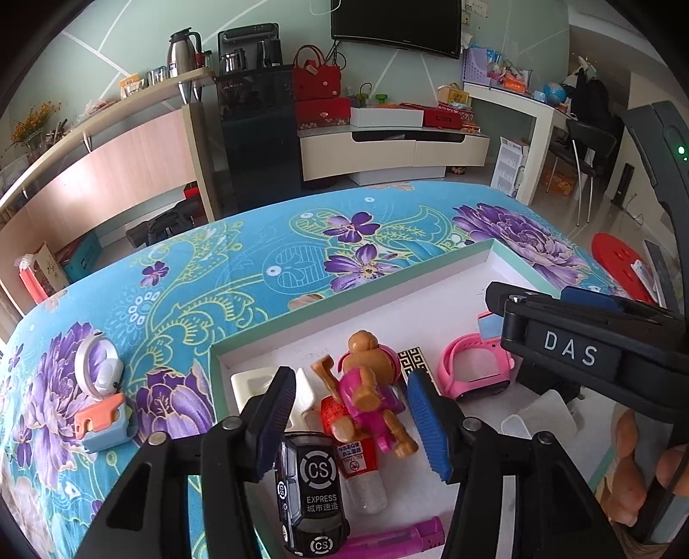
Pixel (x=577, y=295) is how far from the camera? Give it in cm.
Close to 14.4 cm.

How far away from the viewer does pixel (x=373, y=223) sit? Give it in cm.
The depth is 31.2 cm.

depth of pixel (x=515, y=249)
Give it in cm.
It's roughly 28.7 cm from the lens.

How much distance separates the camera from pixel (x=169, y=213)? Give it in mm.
Roughly 776 mm.

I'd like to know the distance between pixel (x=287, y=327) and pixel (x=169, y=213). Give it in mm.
About 926 mm, straight-line.

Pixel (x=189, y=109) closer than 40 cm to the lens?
No.

